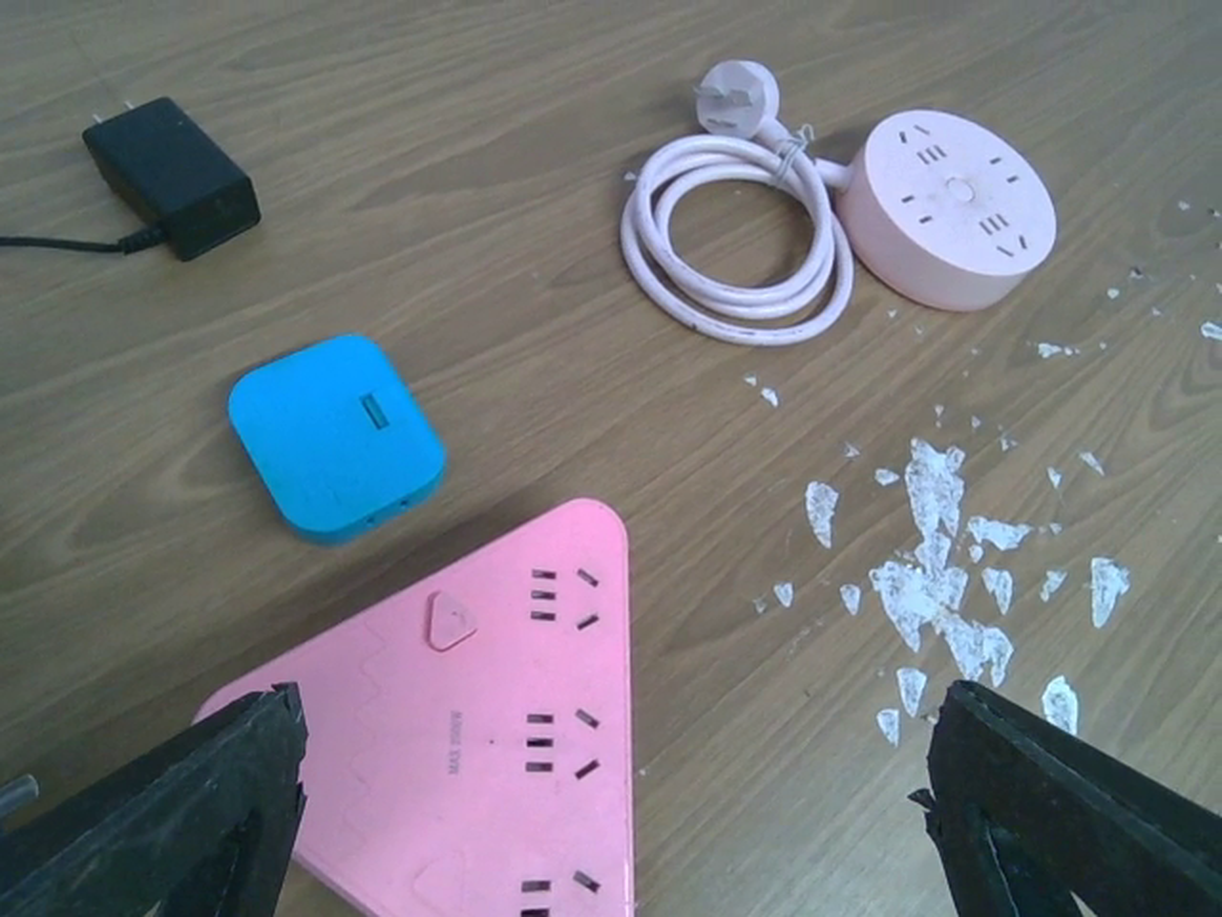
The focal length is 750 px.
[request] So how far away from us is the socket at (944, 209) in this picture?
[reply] 34.1 centimeters
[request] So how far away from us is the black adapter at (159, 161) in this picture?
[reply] 26.5 centimeters
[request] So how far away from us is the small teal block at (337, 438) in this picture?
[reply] 24.9 centimeters
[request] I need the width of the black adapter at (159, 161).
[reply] 3.7 centimeters
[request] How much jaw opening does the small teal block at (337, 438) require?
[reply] 5.5 centimeters
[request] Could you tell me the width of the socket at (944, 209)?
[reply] 9.7 centimeters
